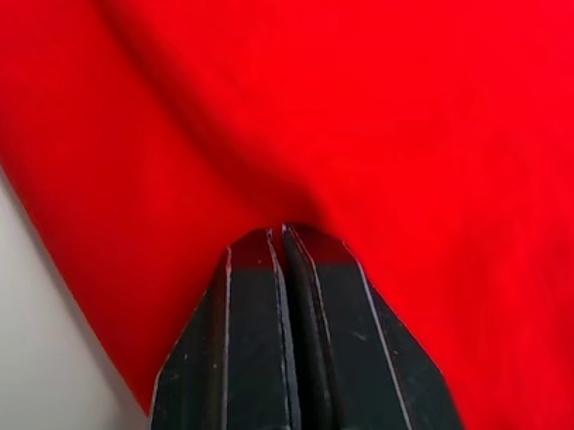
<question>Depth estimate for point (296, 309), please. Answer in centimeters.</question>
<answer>Approximately 7.2 centimetres</answer>
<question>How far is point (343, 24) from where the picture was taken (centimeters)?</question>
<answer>Approximately 13.6 centimetres</answer>
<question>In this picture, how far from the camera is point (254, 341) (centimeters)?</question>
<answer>Approximately 6.5 centimetres</answer>
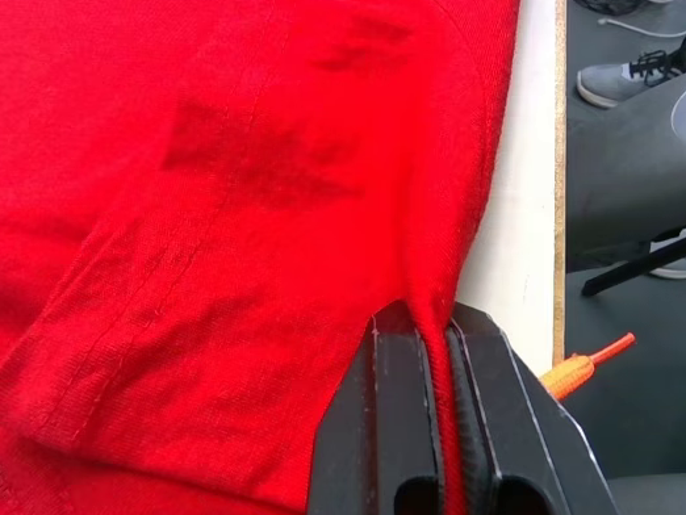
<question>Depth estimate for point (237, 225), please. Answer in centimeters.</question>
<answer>Approximately 11.0 centimetres</answer>
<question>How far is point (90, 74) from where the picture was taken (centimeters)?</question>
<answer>Approximately 15.0 centimetres</answer>
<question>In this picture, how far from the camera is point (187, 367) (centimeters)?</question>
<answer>Approximately 9.7 centimetres</answer>
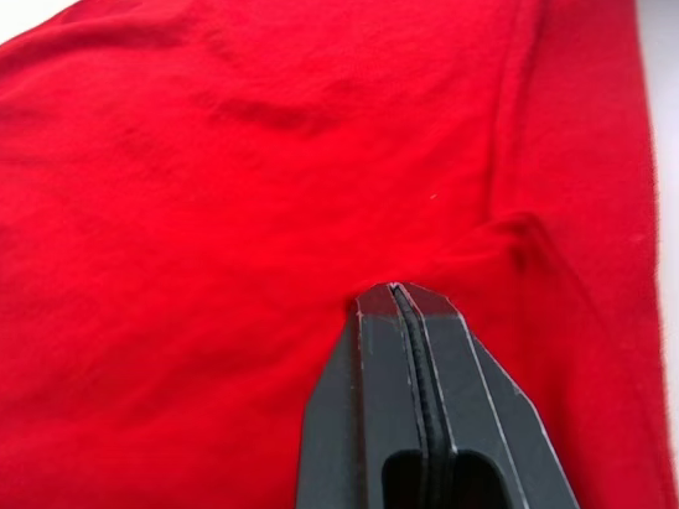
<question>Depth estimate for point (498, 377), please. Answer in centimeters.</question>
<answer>Approximately 6.5 centimetres</answer>
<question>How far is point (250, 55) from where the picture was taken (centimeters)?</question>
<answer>Approximately 21.7 centimetres</answer>
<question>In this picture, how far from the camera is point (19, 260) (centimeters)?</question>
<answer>Approximately 17.2 centimetres</answer>
